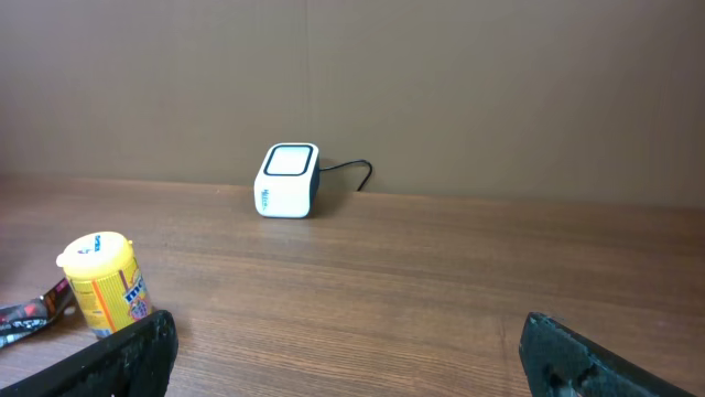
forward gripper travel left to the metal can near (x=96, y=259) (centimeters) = 19.1
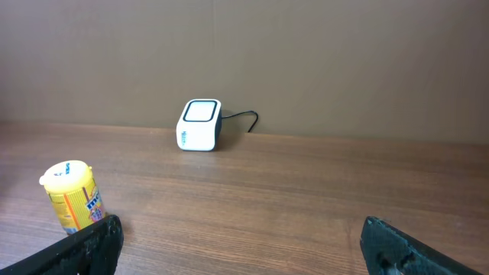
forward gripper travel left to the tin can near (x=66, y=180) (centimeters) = 19.0
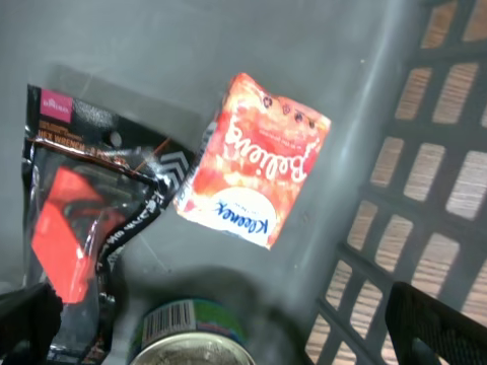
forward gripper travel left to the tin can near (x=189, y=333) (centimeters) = 4.8
